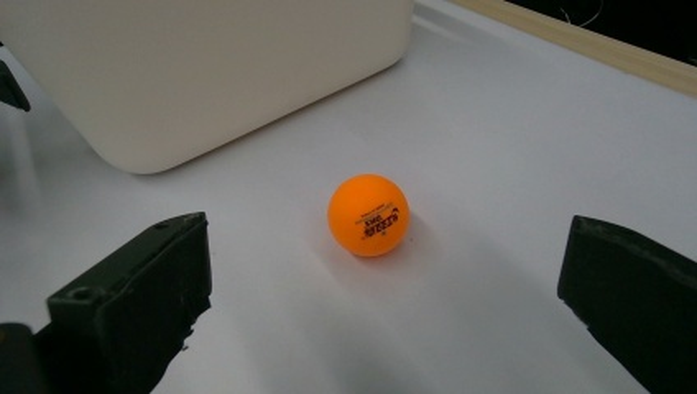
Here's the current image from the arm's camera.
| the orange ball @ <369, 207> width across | 1.5 inches |
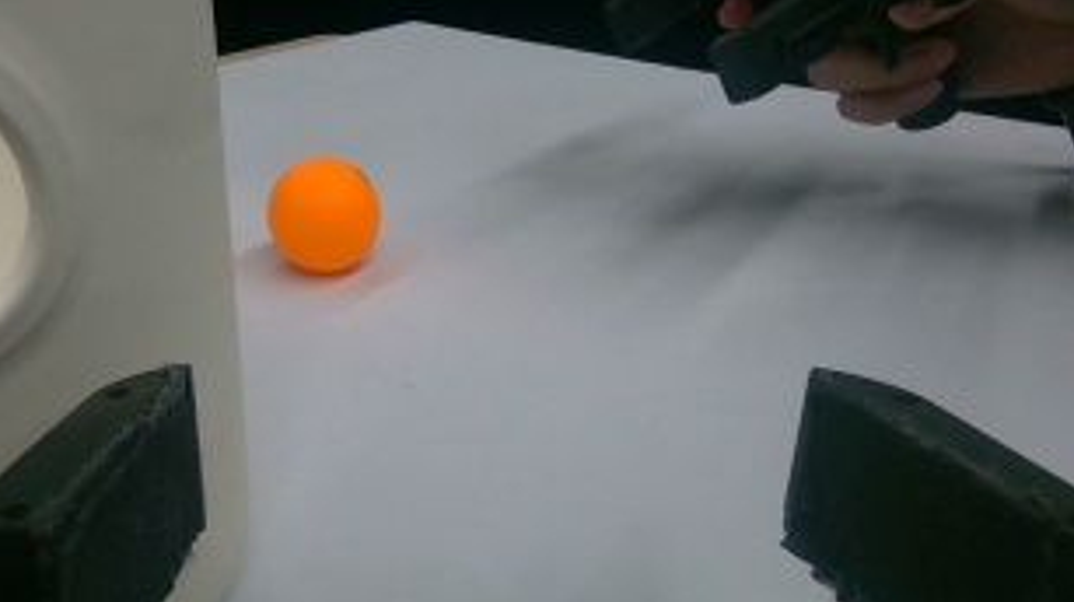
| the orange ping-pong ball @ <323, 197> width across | 1.5 inches |
